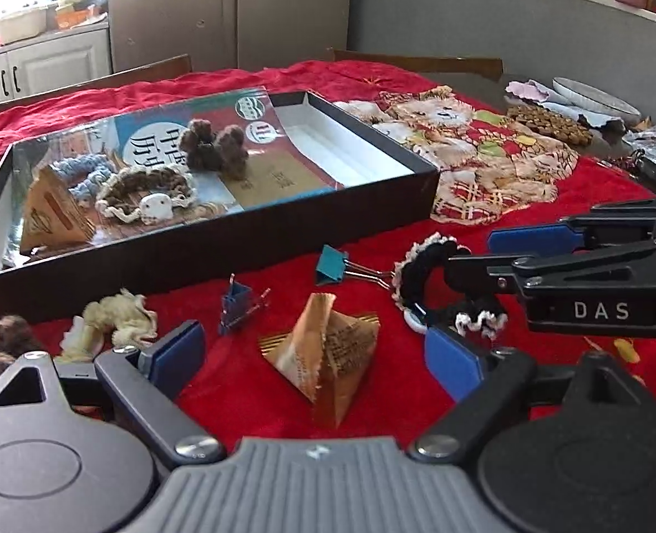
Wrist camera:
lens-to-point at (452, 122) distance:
0.472 m
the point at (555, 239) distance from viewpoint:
0.193 m
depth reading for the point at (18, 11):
1.085 m
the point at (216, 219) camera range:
0.213 m
